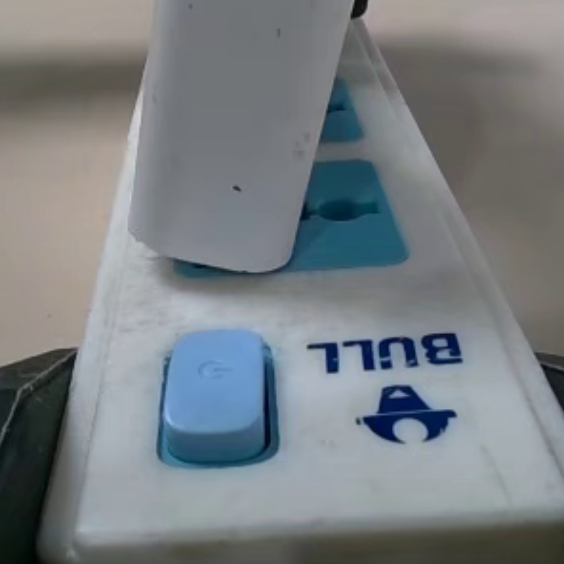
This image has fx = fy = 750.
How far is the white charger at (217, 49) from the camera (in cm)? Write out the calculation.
True size ≈ 2.0 cm
Edge pixels: (152, 39), (336, 69)
Size in pixels = √((336 - 152)² + (69 - 39)²) = 186 px
Distance = focal length × true size / size in pixels = 750 × 2.0 / 186 = 8.1 cm
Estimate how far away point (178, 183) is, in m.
0.09
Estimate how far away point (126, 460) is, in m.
0.07
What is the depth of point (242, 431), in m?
0.07
